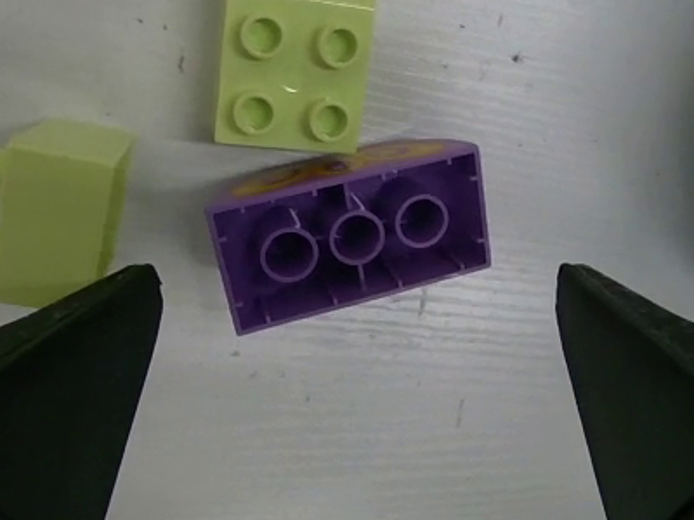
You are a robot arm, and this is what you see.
Q1. From the camera's viewpoint, on which side of the upturned purple lego @ (349, 234) is the smaller yellow-green lego @ (54, 205) located: left or right?
A: right B: left
A1. B

Q2. Which side of the upturned purple lego @ (349, 234), right or left in the camera view, faces away from the smaller yellow-green lego @ (54, 205)?
A: left B: right
A2. B

